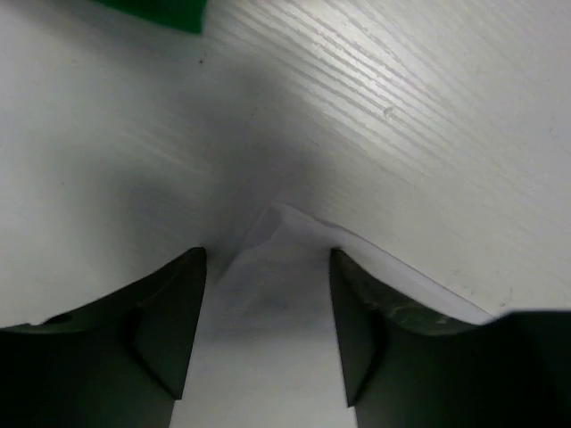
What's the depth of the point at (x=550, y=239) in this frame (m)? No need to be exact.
approx. 0.15 m
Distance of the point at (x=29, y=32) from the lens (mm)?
approx. 117 mm
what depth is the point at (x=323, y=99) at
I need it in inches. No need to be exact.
approx. 5 in
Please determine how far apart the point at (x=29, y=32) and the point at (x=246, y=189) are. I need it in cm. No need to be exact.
approx. 9 cm
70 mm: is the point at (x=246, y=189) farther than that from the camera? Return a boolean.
true
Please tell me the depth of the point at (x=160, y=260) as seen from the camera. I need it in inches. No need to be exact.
approx. 6 in
